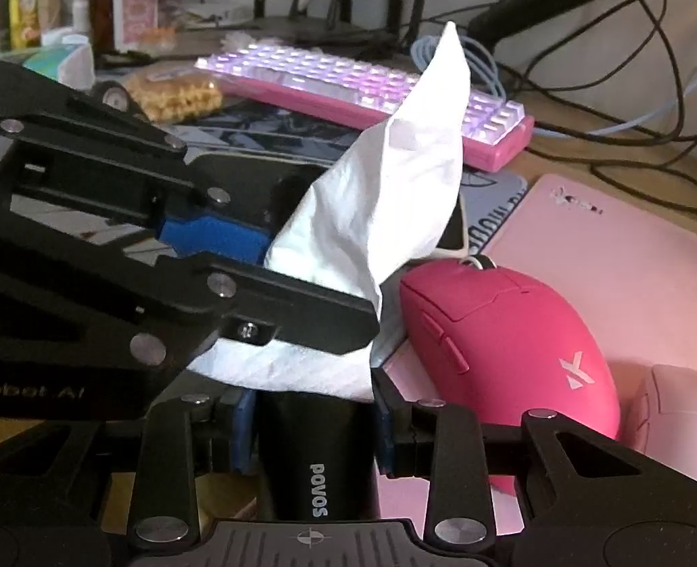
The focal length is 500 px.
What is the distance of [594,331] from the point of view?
0.222 metres

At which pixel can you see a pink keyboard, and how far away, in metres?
[359,91], 0.395 metres

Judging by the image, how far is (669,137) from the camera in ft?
1.500

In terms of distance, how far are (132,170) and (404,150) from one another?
72mm

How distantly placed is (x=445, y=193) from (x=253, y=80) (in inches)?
13.31

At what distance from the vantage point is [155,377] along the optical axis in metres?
0.087

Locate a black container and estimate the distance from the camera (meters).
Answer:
(311, 457), 0.109 meters

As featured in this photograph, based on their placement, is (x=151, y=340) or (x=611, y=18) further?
(x=611, y=18)

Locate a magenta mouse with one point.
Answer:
(508, 335)

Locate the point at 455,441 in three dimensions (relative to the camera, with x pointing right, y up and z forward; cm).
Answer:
(1.9, -2.8, 8.5)

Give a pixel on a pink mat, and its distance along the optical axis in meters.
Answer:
(656, 254), 0.289 meters

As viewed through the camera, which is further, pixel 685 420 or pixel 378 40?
pixel 378 40

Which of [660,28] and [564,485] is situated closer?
[564,485]

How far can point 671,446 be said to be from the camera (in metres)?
0.131

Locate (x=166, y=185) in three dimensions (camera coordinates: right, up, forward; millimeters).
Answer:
(-50, 27, 131)

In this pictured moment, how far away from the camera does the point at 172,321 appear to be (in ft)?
0.329

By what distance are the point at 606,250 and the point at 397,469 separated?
24.2 centimetres

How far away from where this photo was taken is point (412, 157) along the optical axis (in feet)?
0.392

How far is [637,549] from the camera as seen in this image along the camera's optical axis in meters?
0.049

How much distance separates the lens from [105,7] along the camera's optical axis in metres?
0.565

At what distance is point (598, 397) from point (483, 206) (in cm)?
18.5
